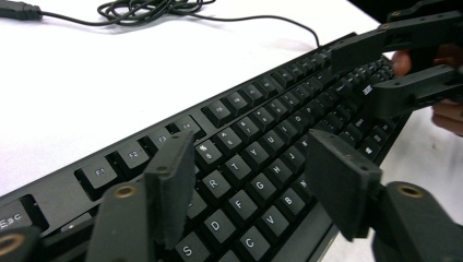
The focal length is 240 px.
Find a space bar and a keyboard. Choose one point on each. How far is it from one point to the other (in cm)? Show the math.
Space bar: at (298, 248), depth ≈ 13.6 cm
Keyboard: at (258, 219), depth ≈ 13.7 cm
Gap across the image ≈ 2.9 cm
Depth gap = 13.7 - 13.6 = 0.1 cm
Straight-line distance = √(gap across the image² + depth gap²) = √(2.9² + 0.1²) = 2.9 cm
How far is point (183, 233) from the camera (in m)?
0.12
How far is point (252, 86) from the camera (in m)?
0.20
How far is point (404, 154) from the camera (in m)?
0.25
